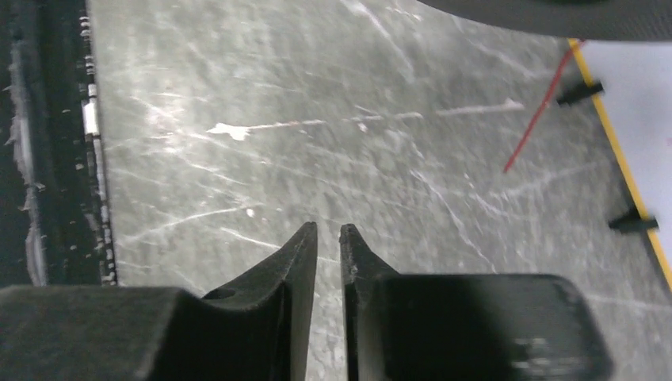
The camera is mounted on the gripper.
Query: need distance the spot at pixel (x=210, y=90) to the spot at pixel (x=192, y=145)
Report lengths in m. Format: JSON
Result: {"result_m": 0.057}
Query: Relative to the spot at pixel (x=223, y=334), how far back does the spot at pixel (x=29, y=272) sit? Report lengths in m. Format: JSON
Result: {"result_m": 0.278}
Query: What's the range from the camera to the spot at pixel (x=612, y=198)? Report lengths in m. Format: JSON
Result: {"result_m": 0.379}
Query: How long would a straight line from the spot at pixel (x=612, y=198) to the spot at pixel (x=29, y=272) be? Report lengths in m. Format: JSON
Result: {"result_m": 0.605}
